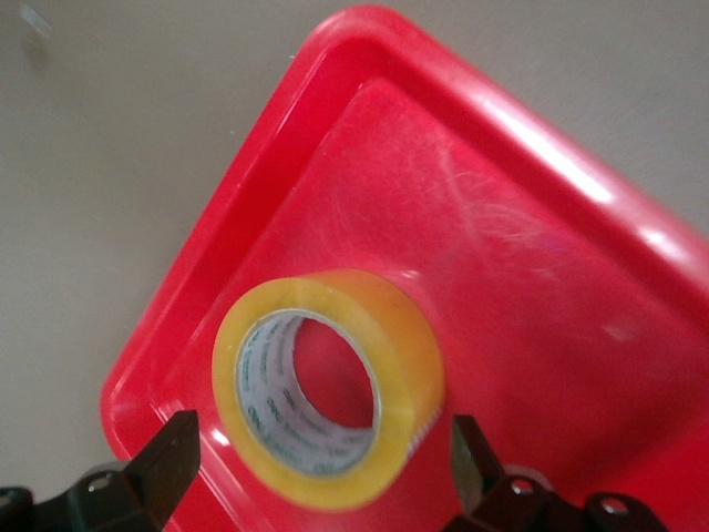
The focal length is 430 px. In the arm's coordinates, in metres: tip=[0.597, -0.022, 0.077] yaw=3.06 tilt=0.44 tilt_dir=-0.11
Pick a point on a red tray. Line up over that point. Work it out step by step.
Red tray: pixel (388, 163)
Spot straight below the gripper: (397, 362)
Gap right in the picture: about -0.004 m
Gap up in the picture: about 0.107 m
Picture right, in the arm's axes = (cos(yaw), sin(yaw)) = (cos(3.06), sin(3.06)) = (-0.997, 0.082)
Picture up, in the arm's axes = (-sin(yaw), cos(yaw)) = (-0.082, -0.997)
Move = gap right * picture right + gap up * picture up = -0.004 * (-0.997, 0.082) + 0.107 * (-0.082, -0.997) = (-0.005, -0.107) m
New position = tip + move = (0.597, -0.022) + (-0.005, -0.107) = (0.592, -0.129) m
Distance to move = sqrt((-0.005)^2 + (-0.107)^2) = 0.107 m
Lined up before the move (within 0.02 m)? 0.107 >= 0.02, so no
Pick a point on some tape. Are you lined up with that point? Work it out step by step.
Tape: pixel (324, 464)
Spot straight below the gripper: (397, 362)
Gap right in the picture: about -0.026 m
Gap up in the picture: about -0.045 m
Picture right, in the arm's axes = (cos(yaw), sin(yaw)) = (cos(3.06), sin(3.06)) = (-0.997, 0.082)
Picture up, in the arm's axes = (-sin(yaw), cos(yaw)) = (-0.082, -0.997)
Move = gap right * picture right + gap up * picture up = -0.026 * (-0.997, 0.082) + (-0.045) * (-0.082, -0.997) = (0.030, 0.043) m
New position = tip + move = (0.597, -0.022) + (0.030, 0.043) = (0.627, 0.021) m
Distance to move = sqrt(0.030^2 + 0.043^2) = 0.052 m
Lined up (within 0.02 m)? 0.052 >= 0.02, so no
